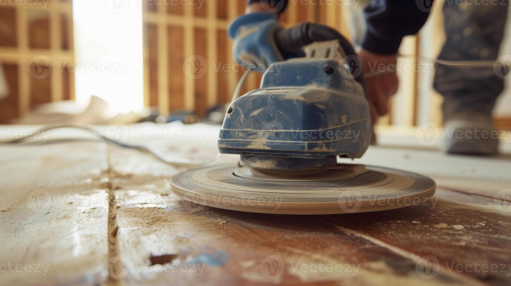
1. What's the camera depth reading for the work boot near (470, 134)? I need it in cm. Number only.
103.8
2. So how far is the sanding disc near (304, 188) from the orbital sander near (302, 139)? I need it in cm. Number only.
5.6
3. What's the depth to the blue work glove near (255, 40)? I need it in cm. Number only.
68.3
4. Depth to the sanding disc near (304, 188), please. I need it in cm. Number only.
52.5
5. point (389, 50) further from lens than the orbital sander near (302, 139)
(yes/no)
yes
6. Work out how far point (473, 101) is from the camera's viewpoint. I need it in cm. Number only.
108.0
